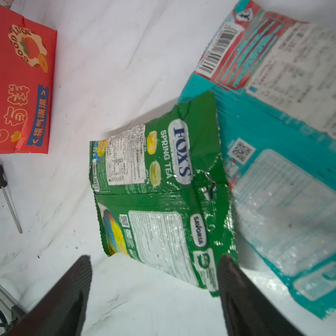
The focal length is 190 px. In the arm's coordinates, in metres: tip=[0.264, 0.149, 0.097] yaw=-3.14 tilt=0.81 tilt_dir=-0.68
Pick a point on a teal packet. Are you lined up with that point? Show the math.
Teal packet: at (312, 174)
Spot straight below the gripper: (194, 235)
Error right in the image ≈ 0.065 m
Error up in the image ≈ 0.042 m
Image right, in the arm's axes = (cos(yaw), sin(yaw)) = (cos(-3.14), sin(-3.14)) = (-1.000, -0.002)
Image up, in the arm's axes = (-sin(yaw), cos(yaw)) = (0.002, -1.000)
Move = error right × image right + error up × image up = 0.065 × (-1.000, -0.002) + 0.042 × (0.002, -1.000) = (-0.065, -0.042) m
Goal = tip + move = (0.264, 0.149) + (-0.065, -0.042) = (0.199, 0.107) m
Distance to move = √((-0.065)² + (-0.042)²) = 0.077 m
Lined up (within 0.02 m)? 0.077 ≥ 0.02, so no
